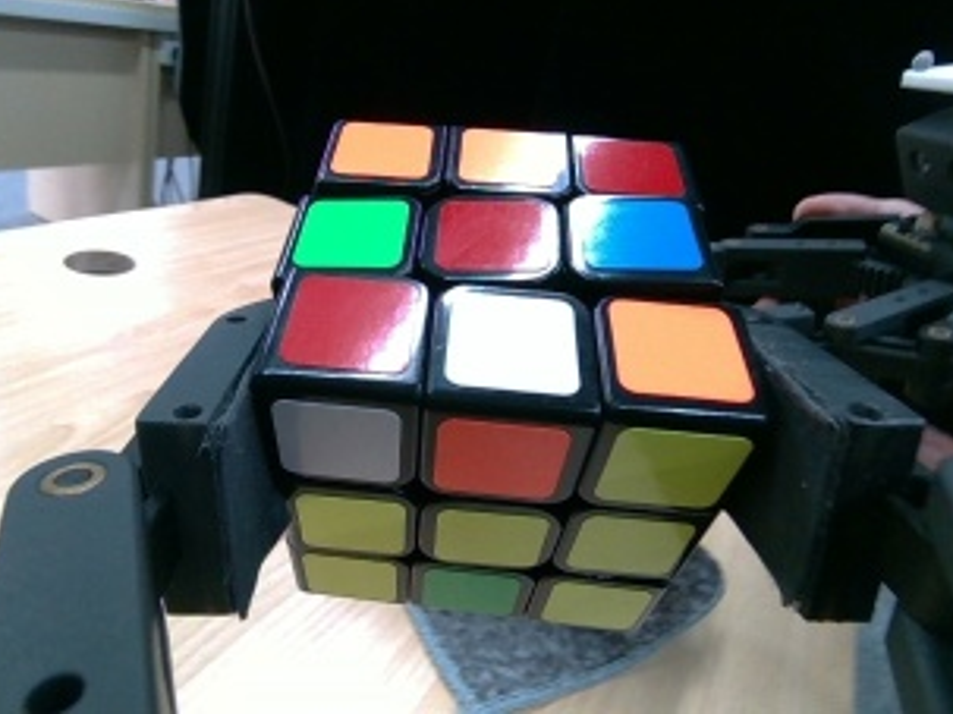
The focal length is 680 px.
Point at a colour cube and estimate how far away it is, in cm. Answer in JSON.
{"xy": [507, 379], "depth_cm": 8.0}
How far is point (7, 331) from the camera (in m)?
0.390
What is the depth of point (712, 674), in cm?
27.2
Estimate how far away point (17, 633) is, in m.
0.051
